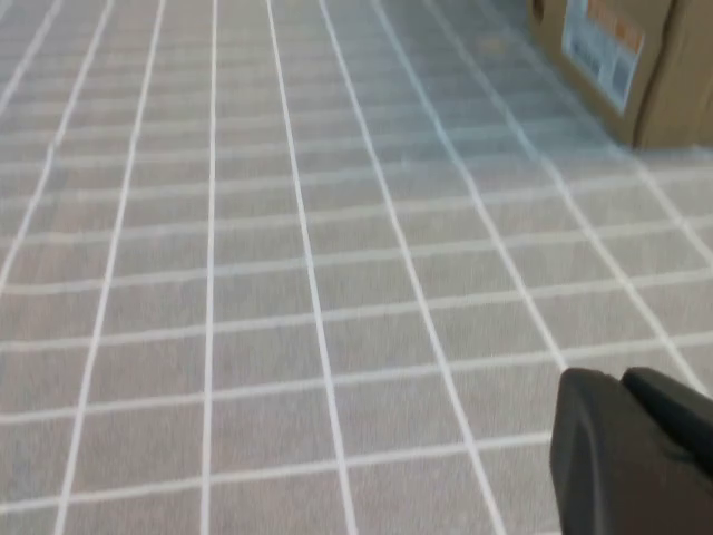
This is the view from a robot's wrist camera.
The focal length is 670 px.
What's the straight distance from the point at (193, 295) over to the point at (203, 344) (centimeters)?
Estimated: 3.3cm.
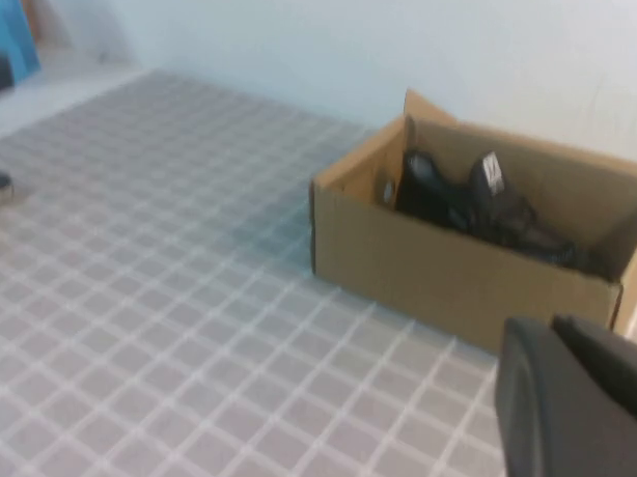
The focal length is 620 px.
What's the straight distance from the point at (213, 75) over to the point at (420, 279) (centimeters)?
Estimated: 73.6cm.
